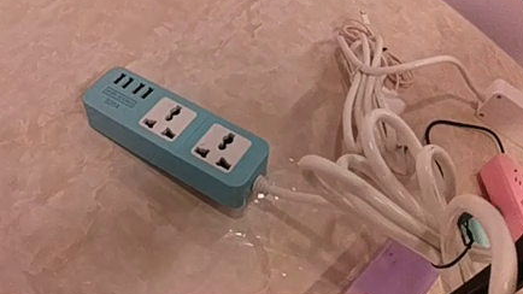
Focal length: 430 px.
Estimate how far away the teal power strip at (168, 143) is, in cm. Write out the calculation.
True size ~ 5.6 cm
Endpoints: (156, 166), (191, 103)
Apparent size = sqrt((191 - 156)**2 + (166 - 103)**2) = 72 px
Distance = focal length * true size / apparent size = 430 * 5.6 / 72 = 33.4 cm
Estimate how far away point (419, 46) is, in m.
0.510
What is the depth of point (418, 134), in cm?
43.4
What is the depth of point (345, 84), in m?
0.438
